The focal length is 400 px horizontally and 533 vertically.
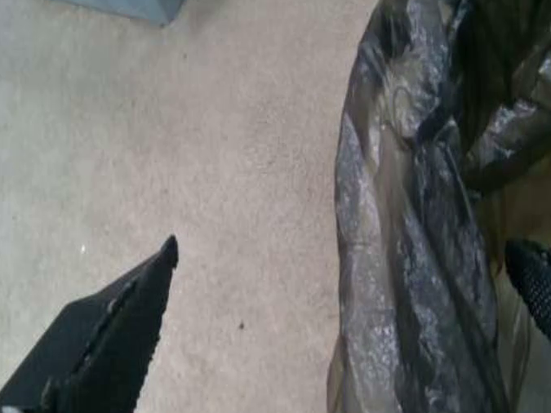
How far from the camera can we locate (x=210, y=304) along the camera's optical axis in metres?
0.40

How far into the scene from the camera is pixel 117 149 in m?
0.50

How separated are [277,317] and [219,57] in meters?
0.27

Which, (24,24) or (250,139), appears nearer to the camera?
(250,139)

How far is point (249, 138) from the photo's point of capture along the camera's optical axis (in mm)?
463

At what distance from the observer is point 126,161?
0.49 metres

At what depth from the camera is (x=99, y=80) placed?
539 millimetres

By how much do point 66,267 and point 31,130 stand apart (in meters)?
0.16

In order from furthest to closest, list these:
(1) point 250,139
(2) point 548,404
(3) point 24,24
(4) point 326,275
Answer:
(3) point 24,24 → (1) point 250,139 → (4) point 326,275 → (2) point 548,404

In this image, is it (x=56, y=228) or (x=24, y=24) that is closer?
(x=56, y=228)

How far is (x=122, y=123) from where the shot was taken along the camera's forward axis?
511 millimetres

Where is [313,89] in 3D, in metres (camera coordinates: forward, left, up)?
(0.468, -0.044, 0.100)

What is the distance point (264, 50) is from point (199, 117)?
4.01 inches

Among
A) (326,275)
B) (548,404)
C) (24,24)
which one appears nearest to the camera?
(548,404)

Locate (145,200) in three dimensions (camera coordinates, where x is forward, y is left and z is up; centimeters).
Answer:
(46.4, 14.4, 0.4)

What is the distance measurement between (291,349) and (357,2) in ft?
1.08

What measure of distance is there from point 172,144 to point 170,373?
0.20 m

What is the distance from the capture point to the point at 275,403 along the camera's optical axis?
0.35 metres

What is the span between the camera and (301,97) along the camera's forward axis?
0.47 m

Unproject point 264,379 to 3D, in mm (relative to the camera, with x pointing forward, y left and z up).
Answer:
(362, 9, -119)

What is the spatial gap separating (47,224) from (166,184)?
140 millimetres

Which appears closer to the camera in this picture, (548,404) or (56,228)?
(548,404)

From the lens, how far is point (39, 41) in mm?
585
